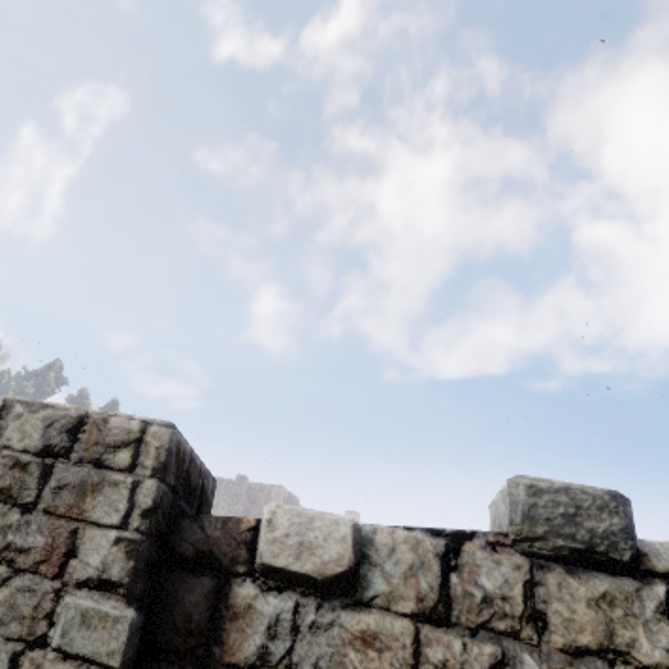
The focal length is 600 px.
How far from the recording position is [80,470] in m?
3.67

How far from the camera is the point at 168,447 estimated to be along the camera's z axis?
3740mm

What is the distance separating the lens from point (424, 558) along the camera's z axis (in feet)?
12.3

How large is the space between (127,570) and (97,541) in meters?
0.26

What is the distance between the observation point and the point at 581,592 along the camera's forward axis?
3650 mm

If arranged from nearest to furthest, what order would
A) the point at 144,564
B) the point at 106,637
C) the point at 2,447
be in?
the point at 106,637
the point at 144,564
the point at 2,447

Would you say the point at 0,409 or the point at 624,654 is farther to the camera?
the point at 0,409

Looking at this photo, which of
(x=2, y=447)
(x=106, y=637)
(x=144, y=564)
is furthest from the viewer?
(x=2, y=447)

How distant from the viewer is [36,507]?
11.7ft

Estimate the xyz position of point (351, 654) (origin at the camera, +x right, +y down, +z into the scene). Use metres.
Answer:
(0.06, 1.75, 3.53)

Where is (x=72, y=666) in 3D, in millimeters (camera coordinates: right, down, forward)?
(-1398, 1738, 3176)

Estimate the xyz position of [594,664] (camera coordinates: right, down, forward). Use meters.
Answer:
(1.30, 1.69, 3.49)

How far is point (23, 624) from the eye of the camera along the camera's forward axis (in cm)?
328

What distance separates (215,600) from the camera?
12.1ft

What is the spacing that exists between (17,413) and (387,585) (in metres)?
2.58

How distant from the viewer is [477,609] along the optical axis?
3623mm

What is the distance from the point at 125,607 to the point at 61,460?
0.99 metres

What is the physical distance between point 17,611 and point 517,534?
2.87 m

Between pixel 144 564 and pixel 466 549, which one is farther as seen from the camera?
pixel 466 549

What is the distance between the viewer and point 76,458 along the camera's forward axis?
3.71 m

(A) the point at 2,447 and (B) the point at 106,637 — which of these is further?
(A) the point at 2,447

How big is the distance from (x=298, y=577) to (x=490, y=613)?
1.07 metres

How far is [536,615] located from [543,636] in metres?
0.10
